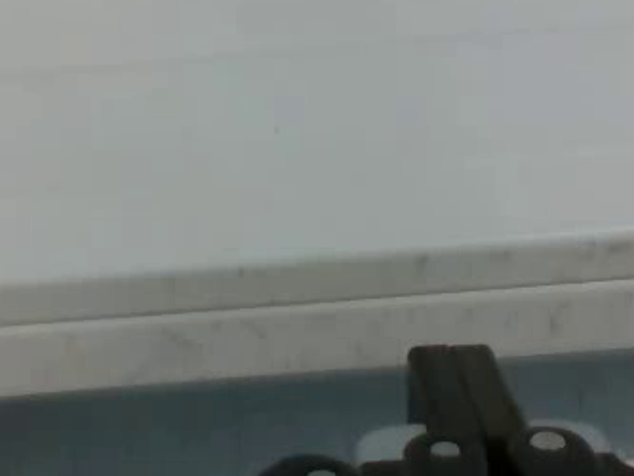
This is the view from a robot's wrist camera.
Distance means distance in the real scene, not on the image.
Distance of point (52, 16) relative to point (75, 286)? 6.8 centimeters
Less than 30 centimeters between the lens and point (227, 469)? (yes/no) No
What depth does the camera see point (75, 286) at? 22.2 centimeters
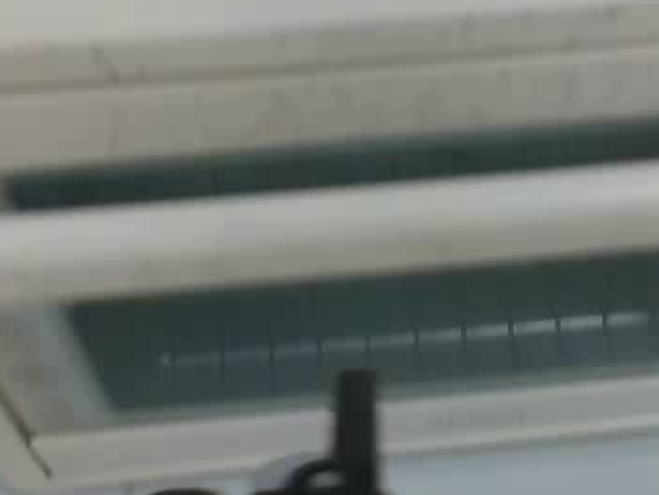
Distance of the handle near (435, 221) relative to point (648, 127)? 10.7 centimeters
Less than 14 centimeters between the lens and the handle near (435, 221)? (yes/no) No
What depth does the camera see point (129, 288) at? 29.0 centimeters
